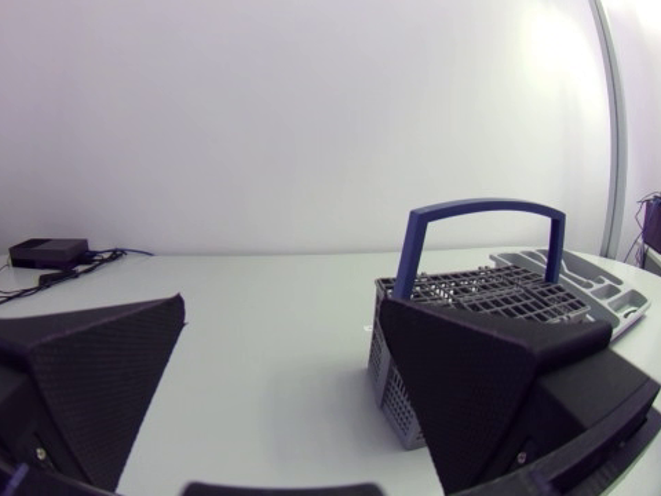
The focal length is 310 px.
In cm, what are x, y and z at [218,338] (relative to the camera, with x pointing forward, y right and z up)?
(41.4, -15.6, -13.2)

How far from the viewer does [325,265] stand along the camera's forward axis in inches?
29.02

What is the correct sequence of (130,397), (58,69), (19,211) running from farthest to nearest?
1. (19,211)
2. (58,69)
3. (130,397)

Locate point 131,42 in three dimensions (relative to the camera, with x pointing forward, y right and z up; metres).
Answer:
(0.561, -0.503, 0.541)

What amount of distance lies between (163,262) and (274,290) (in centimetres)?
32.7

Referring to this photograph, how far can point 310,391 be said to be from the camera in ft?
1.064

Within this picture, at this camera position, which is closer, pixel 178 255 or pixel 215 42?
pixel 215 42

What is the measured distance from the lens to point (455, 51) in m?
0.724

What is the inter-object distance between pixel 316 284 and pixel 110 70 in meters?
0.763

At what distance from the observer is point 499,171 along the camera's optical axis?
856mm

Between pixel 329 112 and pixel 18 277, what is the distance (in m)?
0.908

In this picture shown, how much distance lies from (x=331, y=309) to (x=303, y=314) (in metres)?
0.050

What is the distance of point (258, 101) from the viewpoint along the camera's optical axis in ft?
2.238

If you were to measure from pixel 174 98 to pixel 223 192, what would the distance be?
0.907 ft

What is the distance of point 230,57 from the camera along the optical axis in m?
0.634

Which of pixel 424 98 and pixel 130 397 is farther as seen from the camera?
pixel 424 98

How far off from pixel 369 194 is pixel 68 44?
3.242 ft

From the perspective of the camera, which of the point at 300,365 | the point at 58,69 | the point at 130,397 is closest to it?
the point at 130,397

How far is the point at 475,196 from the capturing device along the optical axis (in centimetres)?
86.4

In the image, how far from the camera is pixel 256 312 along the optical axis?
499 millimetres

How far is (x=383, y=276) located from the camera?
2.217 feet

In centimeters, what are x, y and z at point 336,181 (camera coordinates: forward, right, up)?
(77.6, 1.8, 16.8)

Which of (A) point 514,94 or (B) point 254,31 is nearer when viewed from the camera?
(B) point 254,31
